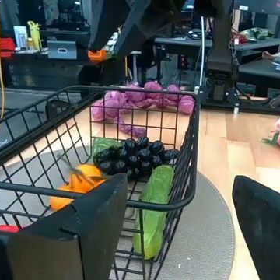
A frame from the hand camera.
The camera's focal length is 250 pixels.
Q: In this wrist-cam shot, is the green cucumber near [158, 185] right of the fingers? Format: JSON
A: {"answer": false}
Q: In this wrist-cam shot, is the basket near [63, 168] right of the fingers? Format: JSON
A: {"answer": false}
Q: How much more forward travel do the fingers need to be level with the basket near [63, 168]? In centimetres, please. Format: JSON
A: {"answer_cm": 30.9}
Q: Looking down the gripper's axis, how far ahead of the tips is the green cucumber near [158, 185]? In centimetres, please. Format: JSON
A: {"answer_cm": 20.7}
